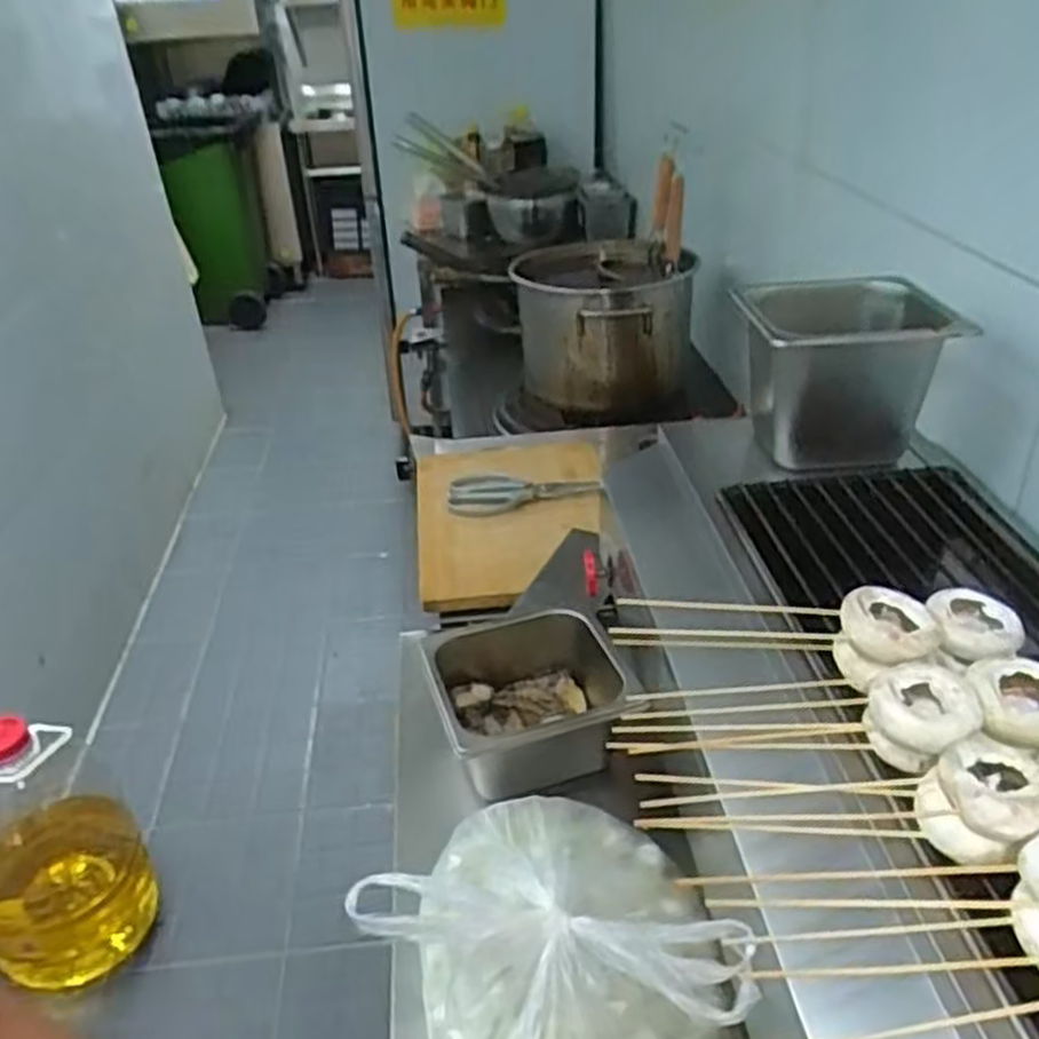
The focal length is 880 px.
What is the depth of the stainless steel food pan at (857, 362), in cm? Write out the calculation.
Edges: (746, 330), (981, 330)
Physical size: about 21.3 cm
Size in the image = 981 - 746 = 235 px
Depth = focal length * physical size / size in the image = 880 * 21.3 / 235 = 79.8 cm
